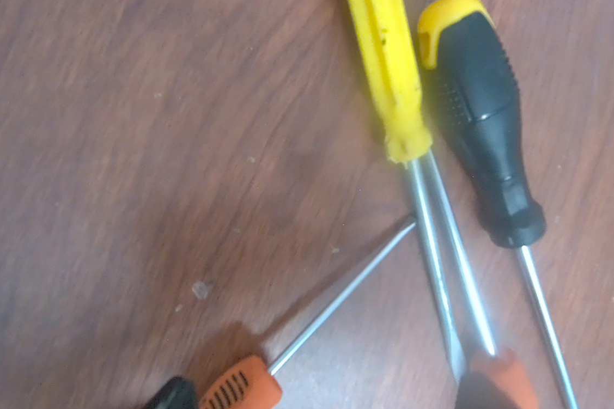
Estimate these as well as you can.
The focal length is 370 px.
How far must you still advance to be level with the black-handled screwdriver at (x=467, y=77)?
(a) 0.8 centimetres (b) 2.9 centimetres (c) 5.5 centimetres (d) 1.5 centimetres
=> c
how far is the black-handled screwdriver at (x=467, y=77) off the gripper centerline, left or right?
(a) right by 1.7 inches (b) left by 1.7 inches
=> a
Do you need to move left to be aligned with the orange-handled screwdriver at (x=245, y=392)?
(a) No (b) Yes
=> b
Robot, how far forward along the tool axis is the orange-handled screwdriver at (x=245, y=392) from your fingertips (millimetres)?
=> 7 millimetres.
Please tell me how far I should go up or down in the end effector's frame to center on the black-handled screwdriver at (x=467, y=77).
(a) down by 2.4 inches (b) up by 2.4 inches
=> b
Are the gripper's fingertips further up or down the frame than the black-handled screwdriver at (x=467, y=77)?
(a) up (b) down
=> b
